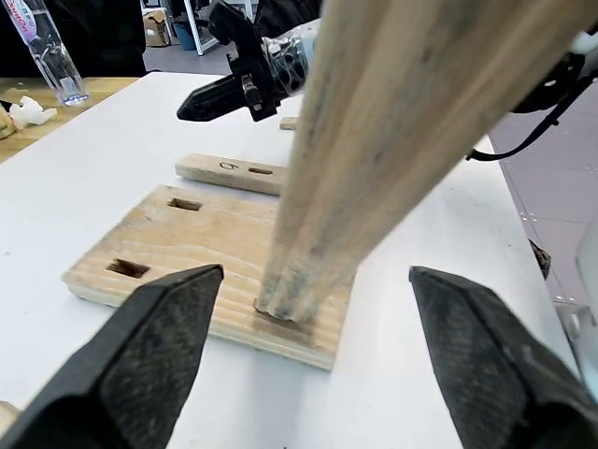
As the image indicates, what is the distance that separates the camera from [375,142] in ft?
0.22

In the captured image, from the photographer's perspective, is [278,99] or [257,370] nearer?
[257,370]

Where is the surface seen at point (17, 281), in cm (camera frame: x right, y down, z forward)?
(-28.0, 3.3, 26.9)

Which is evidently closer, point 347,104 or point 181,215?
point 347,104

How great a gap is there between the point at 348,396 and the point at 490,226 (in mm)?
237

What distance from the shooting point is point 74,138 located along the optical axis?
17.93 inches

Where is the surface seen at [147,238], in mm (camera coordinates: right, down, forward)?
(-151, -8, 266)

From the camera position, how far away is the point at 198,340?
0.08 m

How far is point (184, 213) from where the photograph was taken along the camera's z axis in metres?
0.29

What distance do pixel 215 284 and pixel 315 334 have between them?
125mm

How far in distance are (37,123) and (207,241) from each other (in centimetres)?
57.5

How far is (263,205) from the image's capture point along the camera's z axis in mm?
299

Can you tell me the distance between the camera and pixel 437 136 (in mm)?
63

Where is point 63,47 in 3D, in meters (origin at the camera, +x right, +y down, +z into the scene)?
(-0.477, -0.387, 0.541)

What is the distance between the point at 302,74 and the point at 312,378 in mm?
275

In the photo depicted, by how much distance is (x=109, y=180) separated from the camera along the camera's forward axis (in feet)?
1.24

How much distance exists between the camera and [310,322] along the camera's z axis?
0.21 m

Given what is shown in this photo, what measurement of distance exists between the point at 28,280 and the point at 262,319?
9.58 inches

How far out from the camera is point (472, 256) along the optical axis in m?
0.28

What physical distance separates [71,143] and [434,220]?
0.55 meters

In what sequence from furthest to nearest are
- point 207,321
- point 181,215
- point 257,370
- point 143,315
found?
point 181,215 → point 257,370 → point 207,321 → point 143,315

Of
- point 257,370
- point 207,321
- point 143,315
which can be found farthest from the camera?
point 257,370
